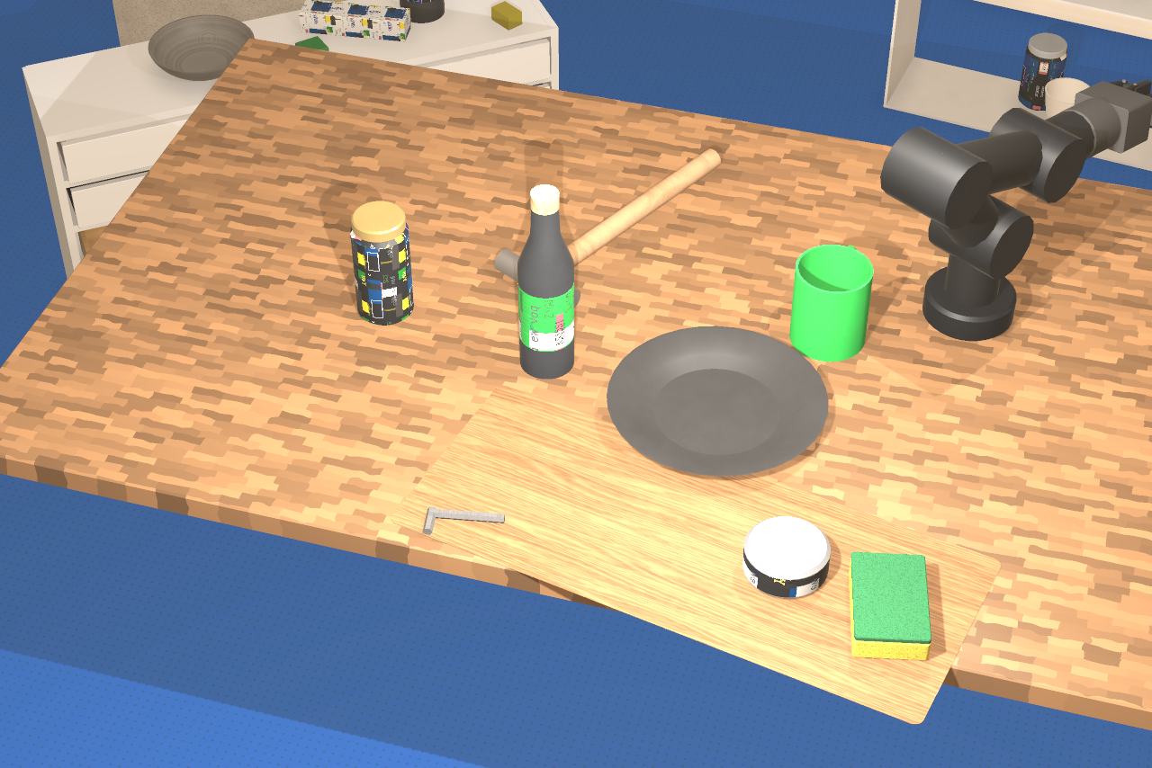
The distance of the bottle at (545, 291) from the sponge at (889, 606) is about 0.50 m.
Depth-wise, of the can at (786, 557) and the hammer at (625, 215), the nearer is the can.
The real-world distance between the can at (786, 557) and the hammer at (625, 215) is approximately 0.58 m.
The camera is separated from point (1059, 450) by 2.20 m.
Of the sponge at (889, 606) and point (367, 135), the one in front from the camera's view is the sponge at (889, 606).
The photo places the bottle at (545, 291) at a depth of 2.20 m.
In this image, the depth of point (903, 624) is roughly 1.98 m.
